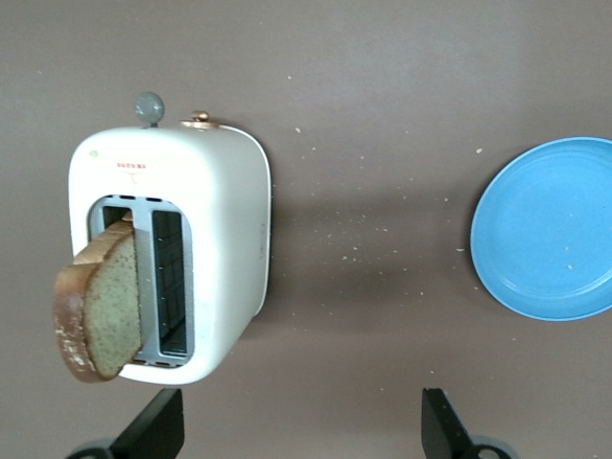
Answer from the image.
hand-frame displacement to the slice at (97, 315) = 0.153 m left / 0.002 m up / 0.118 m forward
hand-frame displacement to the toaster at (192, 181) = 0.094 m left / 0.096 m up / 0.150 m forward
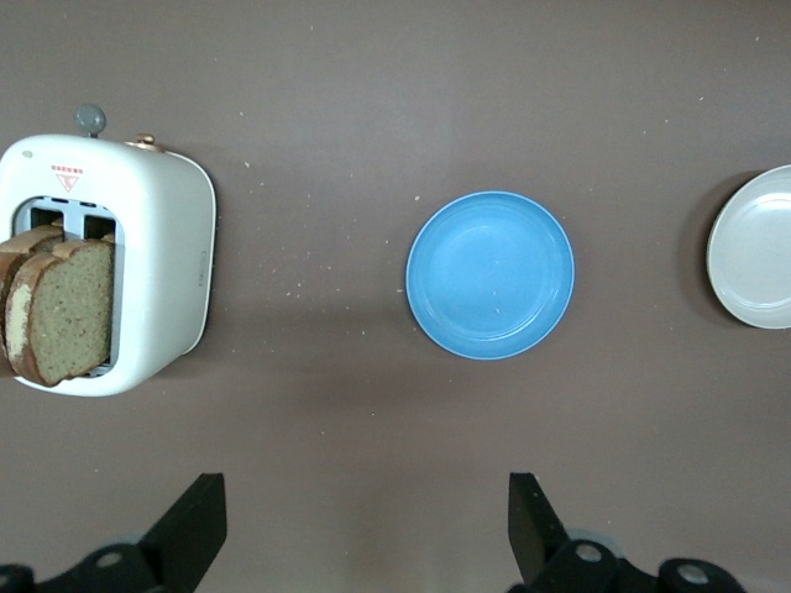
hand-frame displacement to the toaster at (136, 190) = 0.206 m left / 0.133 m up / 0.237 m forward
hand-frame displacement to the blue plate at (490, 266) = 0.117 m right / 0.068 m up / 0.417 m forward
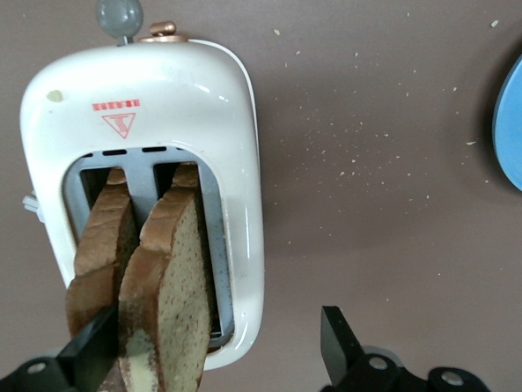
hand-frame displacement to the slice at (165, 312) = 0.024 m left / 0.008 m up / 0.015 m back
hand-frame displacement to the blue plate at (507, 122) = 0.267 m right / 0.107 m up / 0.175 m forward
